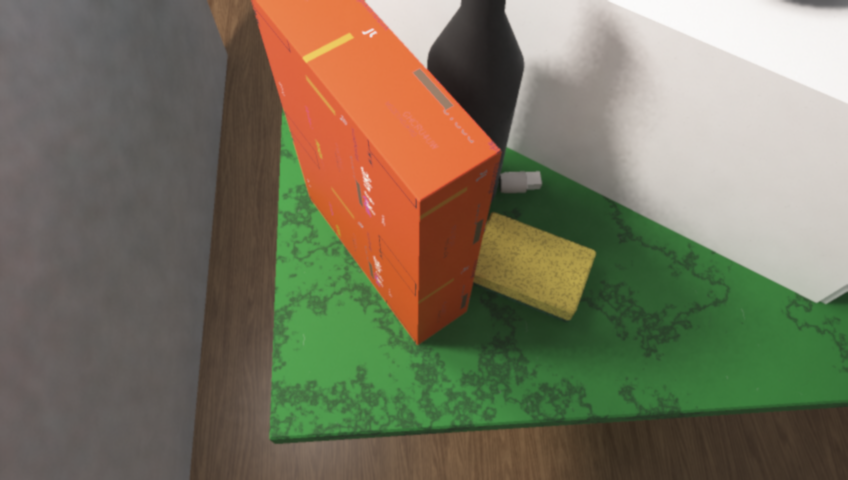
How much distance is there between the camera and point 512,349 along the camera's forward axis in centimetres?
58.7

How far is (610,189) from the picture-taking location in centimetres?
64.6

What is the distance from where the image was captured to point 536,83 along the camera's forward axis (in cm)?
58.1

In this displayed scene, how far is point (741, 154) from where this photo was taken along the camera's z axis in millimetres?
516

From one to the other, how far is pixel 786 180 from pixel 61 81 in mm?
844

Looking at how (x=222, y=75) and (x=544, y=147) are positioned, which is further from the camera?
(x=222, y=75)

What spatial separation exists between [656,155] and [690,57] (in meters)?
0.118

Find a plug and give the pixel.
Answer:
(519, 181)

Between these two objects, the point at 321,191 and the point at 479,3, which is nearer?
the point at 479,3

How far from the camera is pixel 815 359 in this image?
23.10 inches

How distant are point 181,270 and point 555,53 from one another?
94.7 centimetres

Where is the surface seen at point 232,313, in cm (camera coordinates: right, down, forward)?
(-41.5, 15.9, 137.9)

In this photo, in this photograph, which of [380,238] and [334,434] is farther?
[334,434]

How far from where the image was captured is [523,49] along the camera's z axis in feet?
1.821

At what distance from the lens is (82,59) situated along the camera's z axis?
2.920 feet

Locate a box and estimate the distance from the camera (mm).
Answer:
(383, 154), 357 mm

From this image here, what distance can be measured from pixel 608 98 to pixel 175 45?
3.363 ft

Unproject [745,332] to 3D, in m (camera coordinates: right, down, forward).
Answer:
(0.302, 0.087, 0.597)

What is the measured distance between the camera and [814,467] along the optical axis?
1256 millimetres
